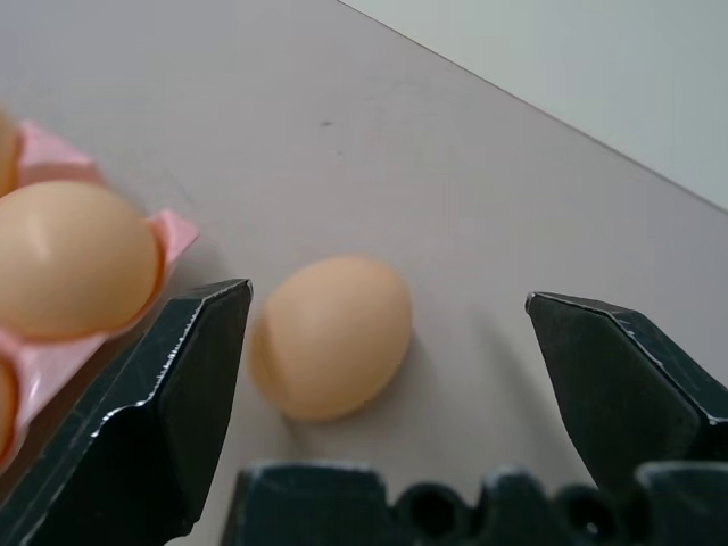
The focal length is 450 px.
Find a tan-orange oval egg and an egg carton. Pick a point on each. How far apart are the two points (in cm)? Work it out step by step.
Tan-orange oval egg: at (330, 340), depth: about 10.2 cm
Egg carton: at (41, 364), depth: about 9.7 cm
Offset in the image plane: about 6.3 cm
Depth offset = 10.2 - 9.7 = 0.5 cm
Straight-line distance = sqrt(offset in the image plane^2 + depth offset^2) = sqrt(6.3^2 + 0.5^2) = 6.3 cm
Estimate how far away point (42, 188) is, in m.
0.105
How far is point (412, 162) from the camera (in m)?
0.182
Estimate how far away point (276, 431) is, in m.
0.113
